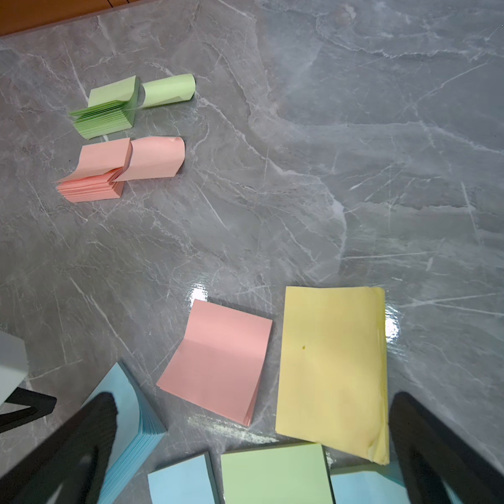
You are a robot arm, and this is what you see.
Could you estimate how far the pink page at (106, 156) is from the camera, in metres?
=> about 0.359 m
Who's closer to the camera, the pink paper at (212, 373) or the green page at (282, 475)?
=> the green page
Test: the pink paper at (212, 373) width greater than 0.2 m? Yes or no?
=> no
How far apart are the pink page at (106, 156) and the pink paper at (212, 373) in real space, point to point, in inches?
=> about 11.2 in
